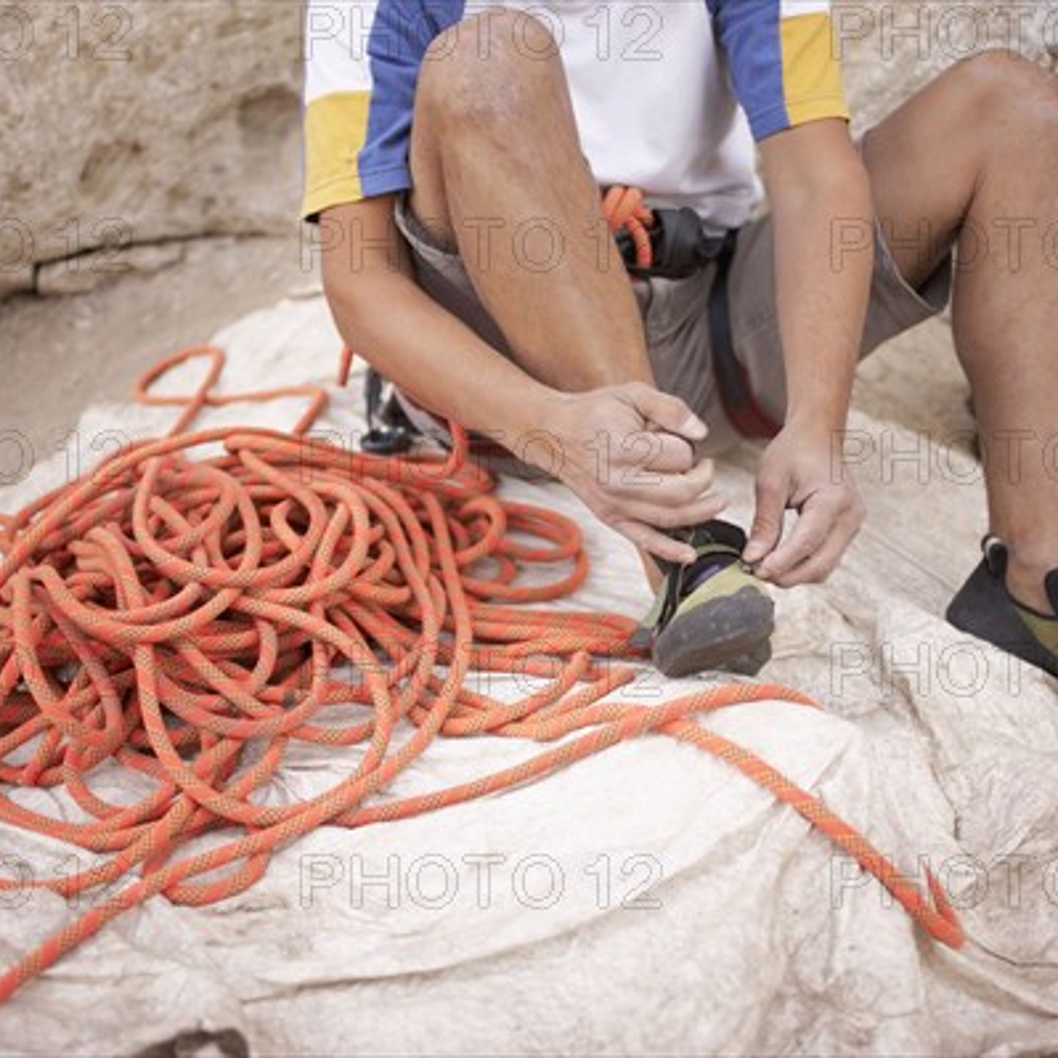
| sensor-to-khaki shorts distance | 4 ft. |
